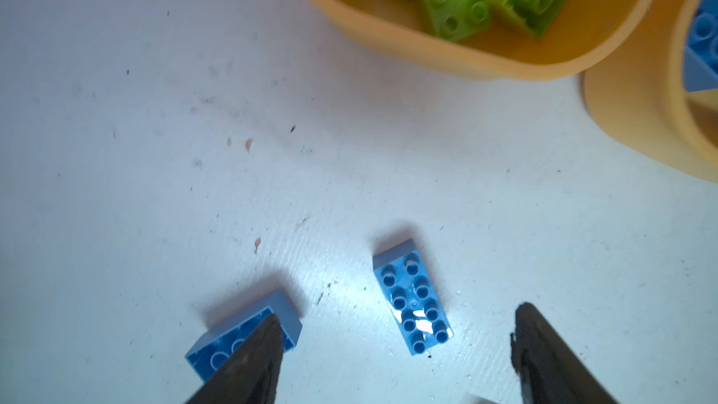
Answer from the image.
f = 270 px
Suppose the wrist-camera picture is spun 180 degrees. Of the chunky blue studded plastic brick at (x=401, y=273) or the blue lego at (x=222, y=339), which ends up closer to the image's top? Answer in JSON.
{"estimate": "the blue lego"}
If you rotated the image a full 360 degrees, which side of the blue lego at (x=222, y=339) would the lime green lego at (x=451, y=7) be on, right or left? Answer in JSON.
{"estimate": "right"}
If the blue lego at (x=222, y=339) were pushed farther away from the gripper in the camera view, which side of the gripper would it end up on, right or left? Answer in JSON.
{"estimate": "left"}
